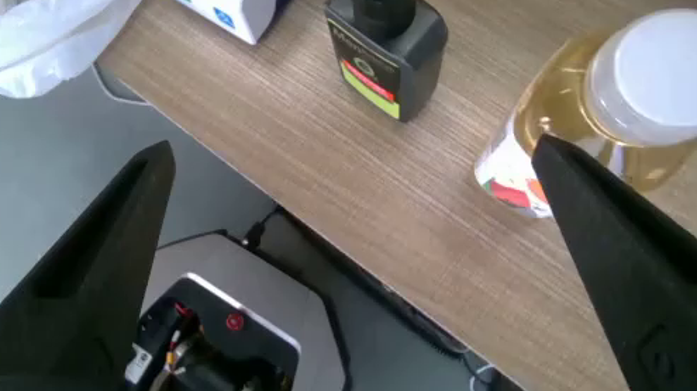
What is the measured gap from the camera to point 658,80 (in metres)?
0.14

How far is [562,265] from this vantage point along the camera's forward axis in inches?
12.15

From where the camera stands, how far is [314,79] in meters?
0.34

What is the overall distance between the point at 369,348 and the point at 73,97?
0.98 metres

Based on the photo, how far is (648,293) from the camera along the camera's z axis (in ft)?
0.27

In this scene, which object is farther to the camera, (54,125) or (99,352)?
(54,125)

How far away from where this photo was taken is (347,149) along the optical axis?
0.33 metres

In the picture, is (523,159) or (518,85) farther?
(518,85)

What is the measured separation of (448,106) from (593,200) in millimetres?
243

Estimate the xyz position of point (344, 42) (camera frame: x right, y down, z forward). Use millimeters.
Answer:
(-3, -88, 261)

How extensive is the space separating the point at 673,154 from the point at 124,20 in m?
0.37

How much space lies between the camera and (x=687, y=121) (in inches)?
5.40

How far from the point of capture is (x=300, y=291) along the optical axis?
2.628ft

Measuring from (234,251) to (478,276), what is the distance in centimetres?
58.8

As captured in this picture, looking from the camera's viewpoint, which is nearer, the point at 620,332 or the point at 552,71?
the point at 620,332

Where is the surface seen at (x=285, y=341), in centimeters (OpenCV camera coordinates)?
(-11.0, 24.7, 79.1)

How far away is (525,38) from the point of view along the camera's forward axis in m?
0.34

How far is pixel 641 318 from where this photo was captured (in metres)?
0.08

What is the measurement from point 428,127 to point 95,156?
1054 millimetres

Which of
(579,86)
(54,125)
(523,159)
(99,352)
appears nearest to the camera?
(99,352)

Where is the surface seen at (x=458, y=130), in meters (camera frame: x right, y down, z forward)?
(0.076, -0.046, 0.328)

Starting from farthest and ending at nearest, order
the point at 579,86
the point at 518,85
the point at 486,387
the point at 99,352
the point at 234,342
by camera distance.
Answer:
the point at 486,387, the point at 234,342, the point at 518,85, the point at 579,86, the point at 99,352

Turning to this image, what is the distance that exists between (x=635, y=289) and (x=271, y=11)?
315 mm
